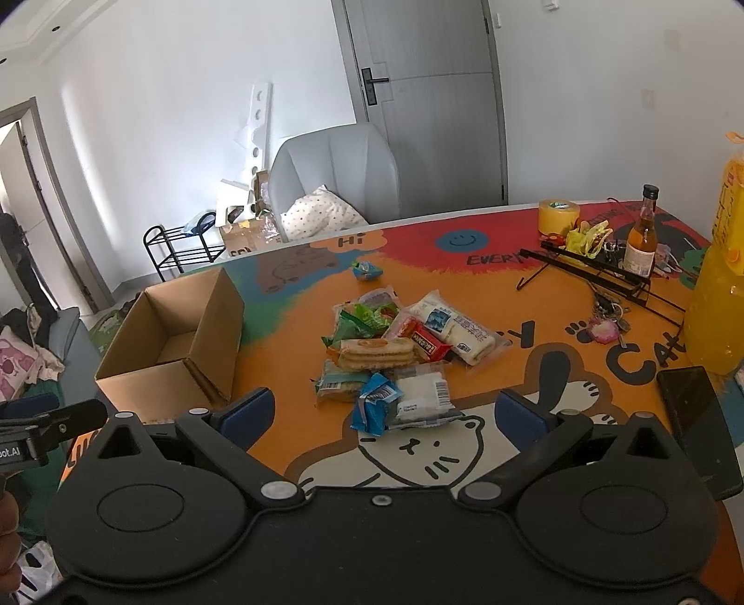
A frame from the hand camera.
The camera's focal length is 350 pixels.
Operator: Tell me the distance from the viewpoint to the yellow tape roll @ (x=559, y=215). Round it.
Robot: 54 centimetres.
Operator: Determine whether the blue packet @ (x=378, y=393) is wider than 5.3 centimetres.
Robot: No.
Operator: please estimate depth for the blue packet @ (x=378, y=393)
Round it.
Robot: 32 centimetres.
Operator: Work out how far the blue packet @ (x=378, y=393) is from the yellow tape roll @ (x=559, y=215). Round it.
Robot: 45 centimetres.
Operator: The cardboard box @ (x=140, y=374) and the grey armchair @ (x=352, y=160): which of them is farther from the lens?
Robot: The grey armchair.
